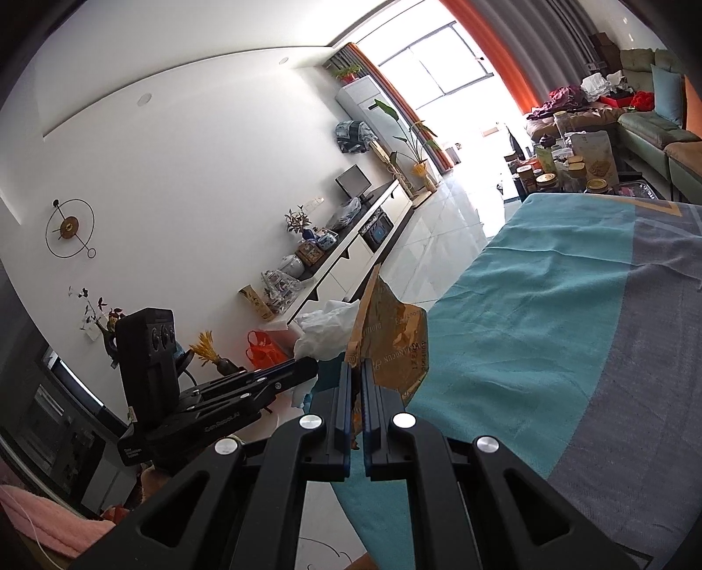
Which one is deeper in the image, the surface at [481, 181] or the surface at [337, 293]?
the surface at [481, 181]
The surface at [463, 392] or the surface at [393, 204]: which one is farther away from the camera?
the surface at [393, 204]
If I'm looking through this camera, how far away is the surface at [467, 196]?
2.34m
